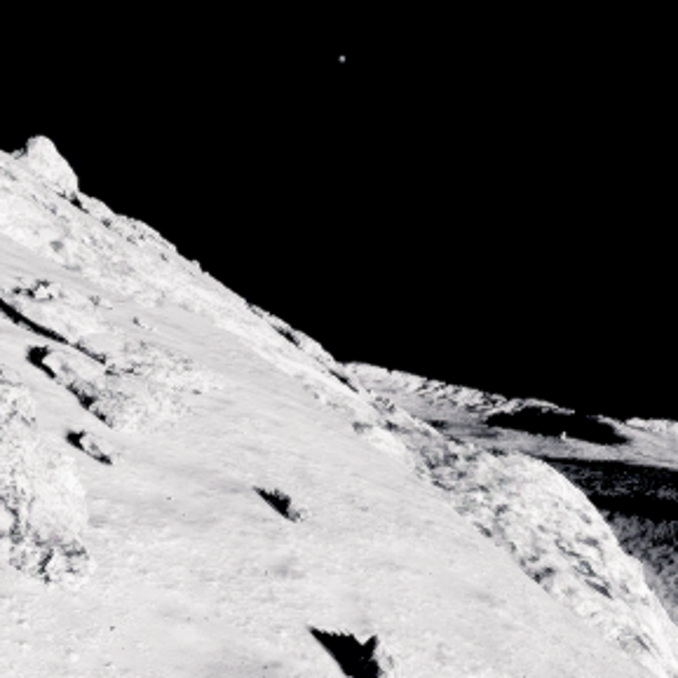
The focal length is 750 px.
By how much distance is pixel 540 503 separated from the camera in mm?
18922

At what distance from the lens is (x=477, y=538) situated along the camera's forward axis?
1531 centimetres

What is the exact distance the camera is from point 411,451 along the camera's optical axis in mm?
19246

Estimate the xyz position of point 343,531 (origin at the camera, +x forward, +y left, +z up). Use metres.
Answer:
(11.08, -0.09, -2.96)

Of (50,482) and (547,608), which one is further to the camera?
(547,608)

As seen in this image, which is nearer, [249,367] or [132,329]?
[132,329]

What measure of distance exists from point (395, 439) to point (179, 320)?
251 inches

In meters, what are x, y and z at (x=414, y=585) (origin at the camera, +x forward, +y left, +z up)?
(10.41, -1.10, -3.59)

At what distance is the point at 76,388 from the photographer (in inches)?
428

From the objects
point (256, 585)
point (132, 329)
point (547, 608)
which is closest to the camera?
point (256, 585)

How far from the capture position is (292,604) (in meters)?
8.03

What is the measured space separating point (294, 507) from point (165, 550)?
2.90 m

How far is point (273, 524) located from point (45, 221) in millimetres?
12596

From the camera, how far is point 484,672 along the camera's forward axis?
8.79 metres

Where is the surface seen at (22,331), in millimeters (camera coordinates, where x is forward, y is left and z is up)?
(12338, 5013, 16)

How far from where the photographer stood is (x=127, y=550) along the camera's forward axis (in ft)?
24.3

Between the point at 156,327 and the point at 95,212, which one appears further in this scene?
the point at 95,212

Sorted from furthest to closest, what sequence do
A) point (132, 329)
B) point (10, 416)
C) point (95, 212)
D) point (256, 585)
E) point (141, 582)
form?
point (95, 212) → point (132, 329) → point (256, 585) → point (10, 416) → point (141, 582)

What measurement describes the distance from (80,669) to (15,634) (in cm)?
55

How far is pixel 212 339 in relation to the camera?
65.2 feet

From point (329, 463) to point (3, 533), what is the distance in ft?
28.0

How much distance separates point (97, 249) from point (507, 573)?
14603mm

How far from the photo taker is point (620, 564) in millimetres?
18424
